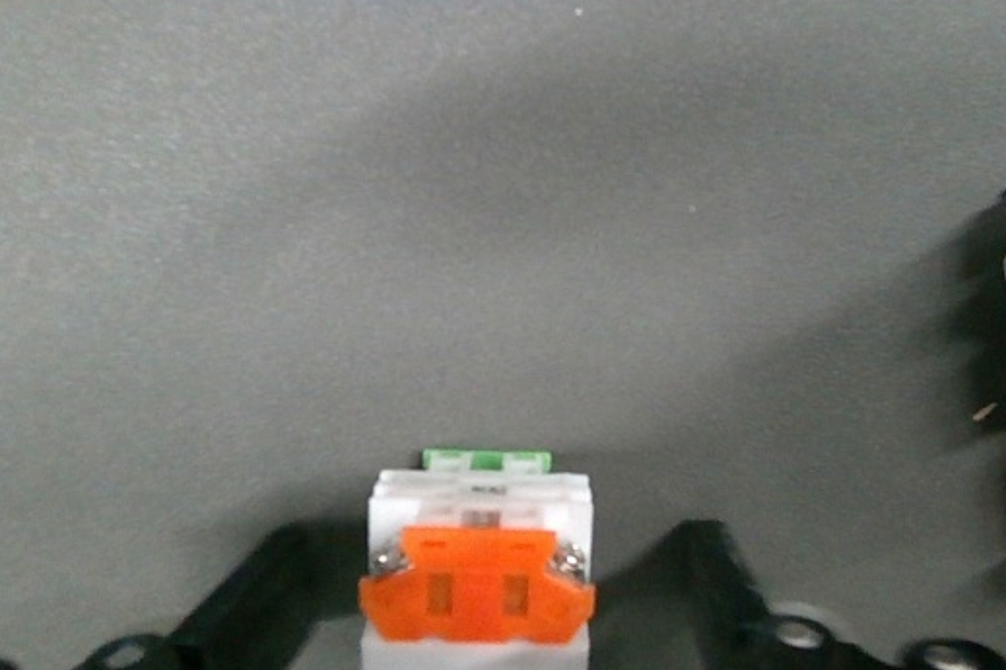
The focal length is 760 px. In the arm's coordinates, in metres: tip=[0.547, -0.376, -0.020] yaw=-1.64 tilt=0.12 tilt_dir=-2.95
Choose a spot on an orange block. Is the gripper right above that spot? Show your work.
Orange block: pixel (476, 585)
Where the gripper would land: (502, 582)
Gap right in the picture ≈ -0.002 m
Gap up in the picture ≈ 0.026 m
Picture right, in the arm's axes = (cos(yaw), sin(yaw)) = (cos(-1.64), sin(-1.64)) = (-0.069, -0.998)
Picture up, in the arm's axes = (-sin(yaw), cos(yaw)) = (0.998, -0.069)
Move = gap right * picture right + gap up * picture up = -0.002 * (-0.069, -0.998) + 0.026 * (0.998, -0.069) = (0.026, 0.000) m
New position = tip + move = (0.547, -0.376) + (0.026, 0.000) = (0.573, -0.376) m
Distance to move = sqrt(0.026^2 + 0.000^2) = 0.026 m
Lined up (within 0.02 m)? 0.026 >= 0.02, so no
